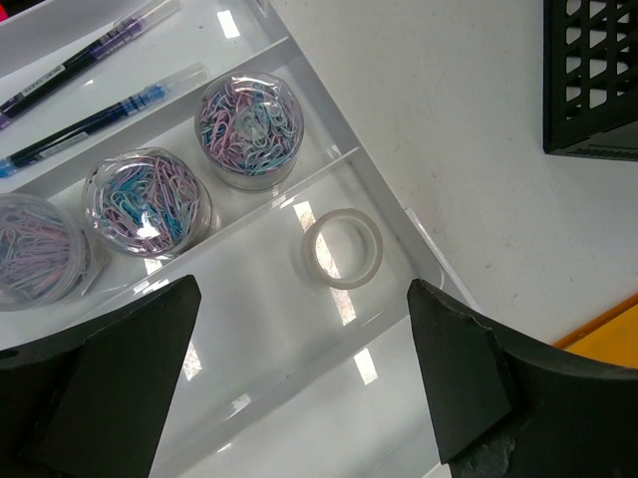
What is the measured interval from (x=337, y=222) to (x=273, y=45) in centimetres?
11.8

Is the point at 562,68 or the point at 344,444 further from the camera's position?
the point at 562,68

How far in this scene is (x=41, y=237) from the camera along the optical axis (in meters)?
0.201

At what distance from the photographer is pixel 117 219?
202 millimetres

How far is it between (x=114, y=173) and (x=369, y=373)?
0.198m

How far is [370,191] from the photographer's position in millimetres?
270

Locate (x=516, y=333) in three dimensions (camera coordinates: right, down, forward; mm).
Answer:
(48, 21, 94)

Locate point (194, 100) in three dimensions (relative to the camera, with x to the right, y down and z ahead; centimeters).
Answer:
(-7.9, -9.2, 24.6)

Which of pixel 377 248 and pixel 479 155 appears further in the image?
pixel 479 155

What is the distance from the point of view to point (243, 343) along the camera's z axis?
25.3 centimetres

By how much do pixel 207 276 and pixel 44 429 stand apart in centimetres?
18.7

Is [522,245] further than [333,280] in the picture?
Yes

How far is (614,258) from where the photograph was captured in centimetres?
29.7

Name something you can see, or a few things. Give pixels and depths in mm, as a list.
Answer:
- tape roll (342, 249): 265 mm

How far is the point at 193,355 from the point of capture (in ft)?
0.816

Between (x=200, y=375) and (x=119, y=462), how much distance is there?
0.161m

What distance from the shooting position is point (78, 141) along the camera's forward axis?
0.246 metres

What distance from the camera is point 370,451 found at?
26.0 centimetres
